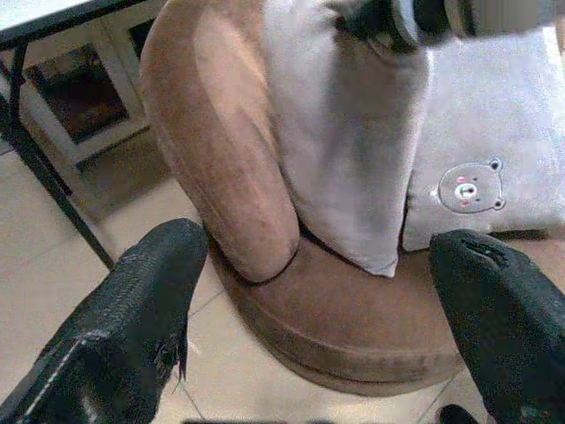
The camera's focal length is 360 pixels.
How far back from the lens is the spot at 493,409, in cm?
7cm from the camera.
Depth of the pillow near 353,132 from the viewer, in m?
The pillow near 353,132 sits about 0.45m away.
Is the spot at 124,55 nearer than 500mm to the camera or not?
nope
